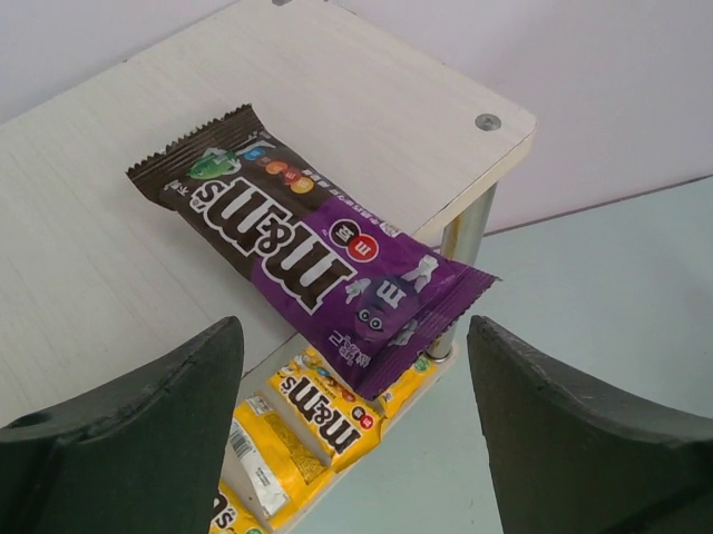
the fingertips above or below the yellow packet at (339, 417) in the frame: above
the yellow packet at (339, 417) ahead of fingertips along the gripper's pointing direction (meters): 0.083
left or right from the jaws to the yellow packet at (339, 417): left
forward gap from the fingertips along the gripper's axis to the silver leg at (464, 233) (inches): 4.7
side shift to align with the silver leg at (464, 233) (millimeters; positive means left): -65
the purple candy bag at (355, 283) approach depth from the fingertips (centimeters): 2.2
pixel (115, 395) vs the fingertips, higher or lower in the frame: lower
